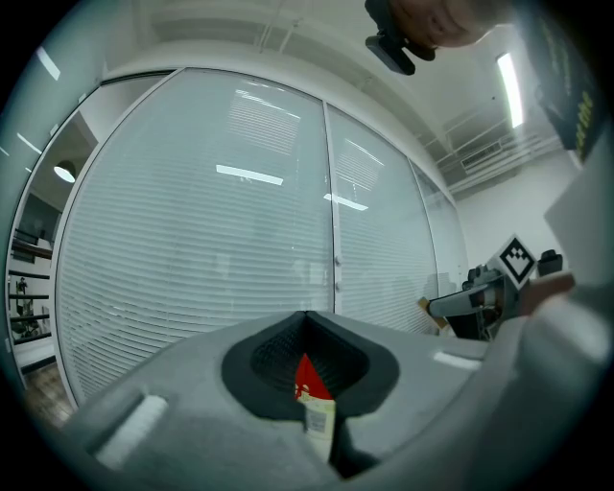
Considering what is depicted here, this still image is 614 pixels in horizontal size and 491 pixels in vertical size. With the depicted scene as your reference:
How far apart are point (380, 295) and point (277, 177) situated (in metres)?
0.675

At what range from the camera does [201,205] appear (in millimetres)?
379

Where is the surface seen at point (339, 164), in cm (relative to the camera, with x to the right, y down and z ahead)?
(16.2, -41.8, 69.0)

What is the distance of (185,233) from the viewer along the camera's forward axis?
34.4cm

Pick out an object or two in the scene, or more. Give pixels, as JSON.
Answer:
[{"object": "container", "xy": [307, 376]}]

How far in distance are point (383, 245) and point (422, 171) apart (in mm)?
1584

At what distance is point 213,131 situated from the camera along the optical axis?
43.2 centimetres

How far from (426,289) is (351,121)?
138.6 cm

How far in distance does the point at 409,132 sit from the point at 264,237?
116.56 inches

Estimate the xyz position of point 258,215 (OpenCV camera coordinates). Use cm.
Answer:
(-16.2, -9.6, 45.6)

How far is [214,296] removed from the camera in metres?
0.348

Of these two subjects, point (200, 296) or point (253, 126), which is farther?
point (253, 126)

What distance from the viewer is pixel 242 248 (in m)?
0.411

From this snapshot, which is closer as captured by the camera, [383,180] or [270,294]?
[270,294]

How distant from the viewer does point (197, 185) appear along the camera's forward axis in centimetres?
38.0

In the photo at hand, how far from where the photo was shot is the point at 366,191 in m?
0.732

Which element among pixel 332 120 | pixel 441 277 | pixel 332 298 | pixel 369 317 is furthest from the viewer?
pixel 441 277

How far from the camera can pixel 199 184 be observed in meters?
0.384
